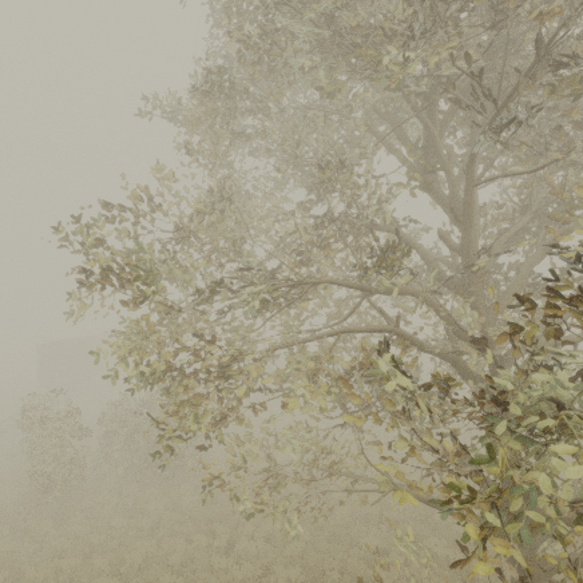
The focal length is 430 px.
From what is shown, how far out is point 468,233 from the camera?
265 inches

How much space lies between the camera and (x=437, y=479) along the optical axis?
15.8m

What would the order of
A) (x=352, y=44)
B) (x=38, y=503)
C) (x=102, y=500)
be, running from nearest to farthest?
1. (x=352, y=44)
2. (x=38, y=503)
3. (x=102, y=500)

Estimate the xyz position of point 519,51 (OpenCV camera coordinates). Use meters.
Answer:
(3.36, -3.62, 6.70)

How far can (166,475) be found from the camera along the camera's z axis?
1739 centimetres

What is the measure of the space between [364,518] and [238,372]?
959cm

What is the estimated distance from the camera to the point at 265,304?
6.62 metres

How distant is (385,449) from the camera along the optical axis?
60.1 ft

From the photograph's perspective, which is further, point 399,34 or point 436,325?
point 436,325

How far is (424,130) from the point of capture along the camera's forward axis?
7.55 meters

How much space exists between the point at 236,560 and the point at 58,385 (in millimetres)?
29784

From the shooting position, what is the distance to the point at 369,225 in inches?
320

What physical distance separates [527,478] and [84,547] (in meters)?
13.4

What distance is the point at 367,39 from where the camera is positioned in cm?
517

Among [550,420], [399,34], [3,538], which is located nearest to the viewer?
[550,420]

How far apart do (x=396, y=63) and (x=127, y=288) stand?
4050 millimetres

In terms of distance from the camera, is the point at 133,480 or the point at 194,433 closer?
the point at 194,433

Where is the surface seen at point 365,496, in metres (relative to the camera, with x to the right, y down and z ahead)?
(1.31, 3.79, 8.38)

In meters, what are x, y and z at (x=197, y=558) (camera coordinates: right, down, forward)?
(-2.54, 6.94, 11.31)

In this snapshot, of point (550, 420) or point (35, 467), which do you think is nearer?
point (550, 420)

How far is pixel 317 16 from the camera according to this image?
250 inches

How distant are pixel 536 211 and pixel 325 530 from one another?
9.72 m
